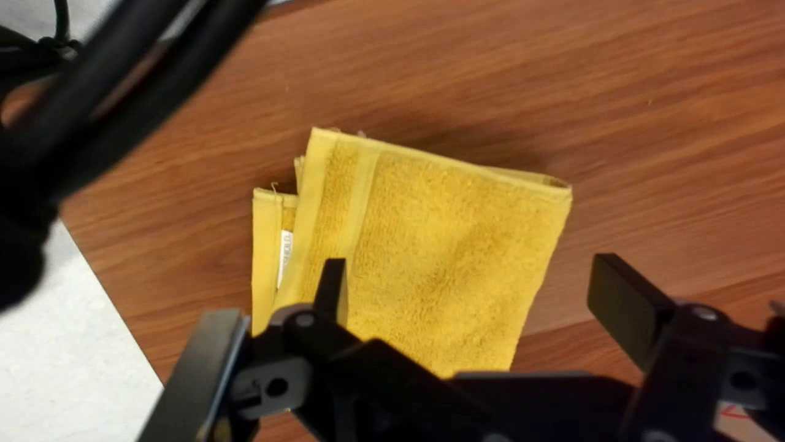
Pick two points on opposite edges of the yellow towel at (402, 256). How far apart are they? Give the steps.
Real span ≈ 16.9 cm
Edge pixels: (253, 225), (539, 285)
Span in pixels = √((539 − 253)² + (285 − 225)²) = 292 px
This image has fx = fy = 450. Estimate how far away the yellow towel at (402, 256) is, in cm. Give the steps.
Depth = focal length × real span ÷ span in pixels = 450 × 16.9 ÷ 292 = 26.0 cm
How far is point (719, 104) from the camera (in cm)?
25.6
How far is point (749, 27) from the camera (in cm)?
24.2
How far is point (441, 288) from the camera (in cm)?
26.4
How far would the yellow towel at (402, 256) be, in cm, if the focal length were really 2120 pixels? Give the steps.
Depth = focal length × real span ÷ span in pixels = 2120 × 16.9 ÷ 292 = 122.7 cm
